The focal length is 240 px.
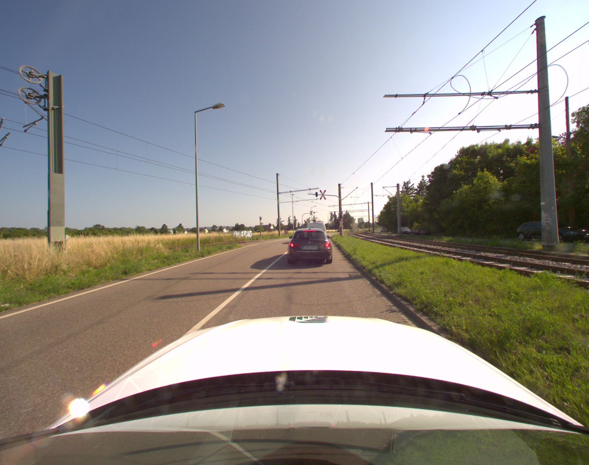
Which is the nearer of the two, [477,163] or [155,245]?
[155,245]

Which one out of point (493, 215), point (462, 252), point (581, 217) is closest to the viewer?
point (462, 252)

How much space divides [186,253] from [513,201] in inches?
1047

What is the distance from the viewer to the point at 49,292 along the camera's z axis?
585 cm

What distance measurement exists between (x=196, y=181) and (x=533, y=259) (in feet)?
51.9

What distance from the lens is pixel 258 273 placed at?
8.01m

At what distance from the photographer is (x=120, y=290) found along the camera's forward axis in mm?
6246

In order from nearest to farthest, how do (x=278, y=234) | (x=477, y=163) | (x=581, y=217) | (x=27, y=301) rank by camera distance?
1. (x=27, y=301)
2. (x=581, y=217)
3. (x=477, y=163)
4. (x=278, y=234)

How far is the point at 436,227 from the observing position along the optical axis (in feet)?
113

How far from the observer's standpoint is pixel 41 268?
702 centimetres

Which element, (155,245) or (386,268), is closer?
(386,268)

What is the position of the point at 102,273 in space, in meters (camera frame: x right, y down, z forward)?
(-6.07, 1.28, 7.87)

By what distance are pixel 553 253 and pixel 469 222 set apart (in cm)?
1911

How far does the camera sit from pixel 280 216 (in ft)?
132

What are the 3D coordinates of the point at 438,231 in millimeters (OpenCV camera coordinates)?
(21311, -144, 34135)

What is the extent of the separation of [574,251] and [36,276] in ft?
62.8

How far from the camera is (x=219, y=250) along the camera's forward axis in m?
15.8

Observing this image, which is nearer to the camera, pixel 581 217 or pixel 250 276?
pixel 250 276

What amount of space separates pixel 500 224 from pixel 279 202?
95.2ft

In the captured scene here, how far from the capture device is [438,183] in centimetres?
3302

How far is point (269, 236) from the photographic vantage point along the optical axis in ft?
129

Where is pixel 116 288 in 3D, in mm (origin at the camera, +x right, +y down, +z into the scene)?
(-4634, 1428, 6494)

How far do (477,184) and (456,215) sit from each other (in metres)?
4.09
